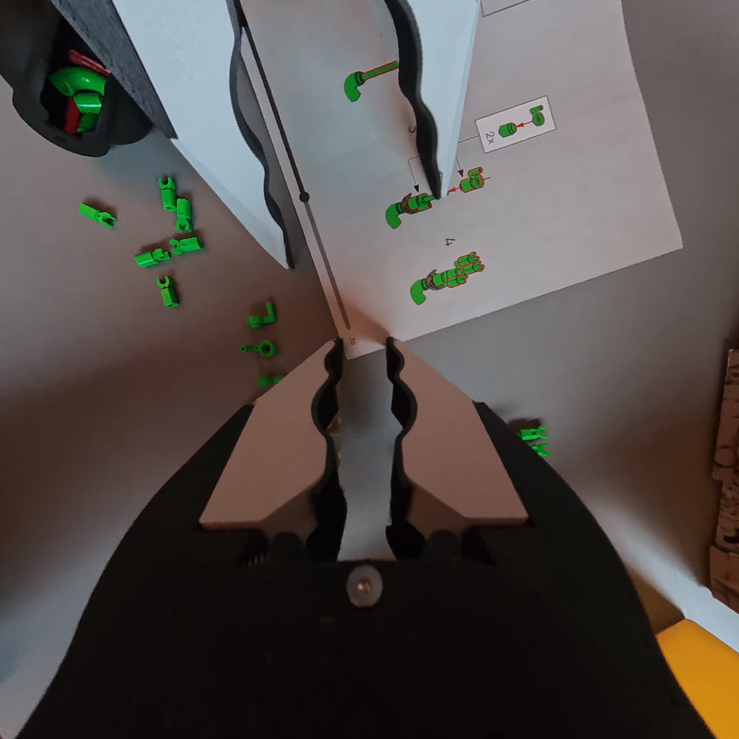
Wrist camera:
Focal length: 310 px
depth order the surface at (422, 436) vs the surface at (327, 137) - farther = surface at (327, 137)
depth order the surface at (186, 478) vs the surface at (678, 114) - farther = surface at (678, 114)
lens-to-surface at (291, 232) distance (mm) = 152
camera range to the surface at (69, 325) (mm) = 154
